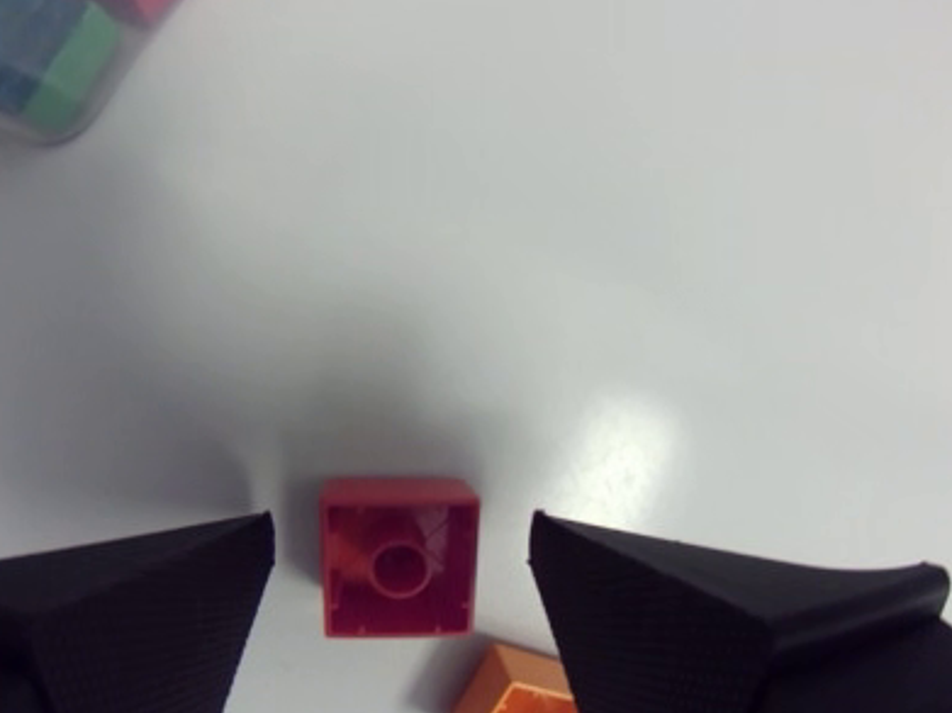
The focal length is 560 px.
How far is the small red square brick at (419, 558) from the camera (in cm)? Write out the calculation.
Actual size ≈ 3.3 cm
Edges: (320, 558), (476, 558)
Apparent size = 476 − 320 = 156 px
Depth = focal length × actual size ÷ apparent size = 560 × 3.3 ÷ 156 = 11.8 cm
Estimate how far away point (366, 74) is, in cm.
12.3
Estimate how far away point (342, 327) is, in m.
0.127
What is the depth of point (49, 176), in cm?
11.9
